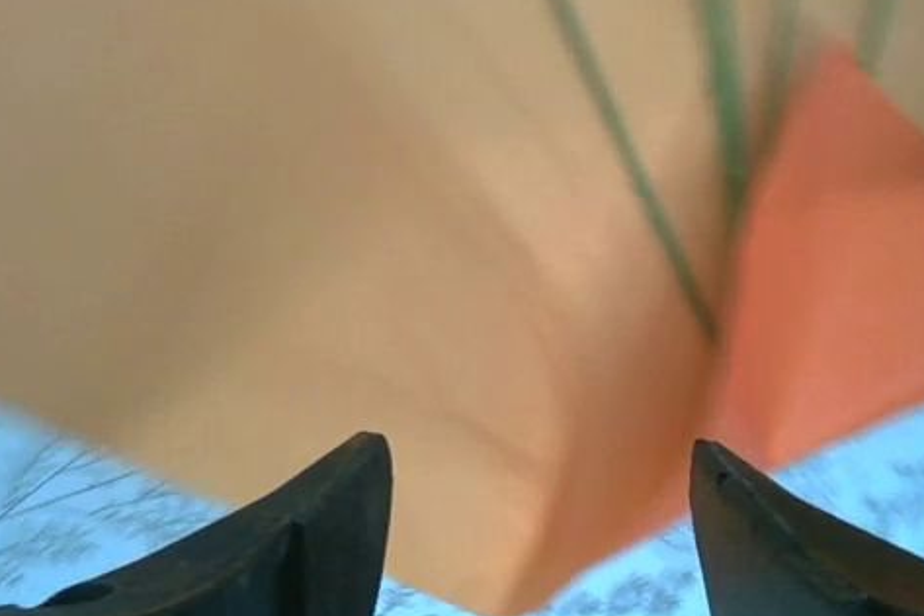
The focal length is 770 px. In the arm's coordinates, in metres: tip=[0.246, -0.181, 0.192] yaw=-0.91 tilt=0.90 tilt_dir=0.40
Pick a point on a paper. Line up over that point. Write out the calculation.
Paper: at (303, 220)
Going straight down, the gripper lands at: (410, 396)
Offset right in the image ≈ -0.043 m
Offset up in the image ≈ 0.073 m
Image right, in the arm's axes = (cos(yaw), sin(yaw)) = (cos(-0.91), sin(-0.91)) = (0.614, -0.790)
Image up, in the arm's axes = (-sin(yaw), cos(yaw)) = (0.790, 0.614)
Move = offset right × image right + offset up × image up = -0.043 × (0.614, -0.790) + 0.073 × (0.790, 0.614) = (0.031, 0.079) m
Target = tip + move = (0.246, -0.181) + (0.031, 0.079) = (0.277, -0.102) m
Length of the move = √(0.031² + 0.079²) = 0.085 m
Lined up already (within 0.02 m)? 0.085 ≥ 0.02, so no
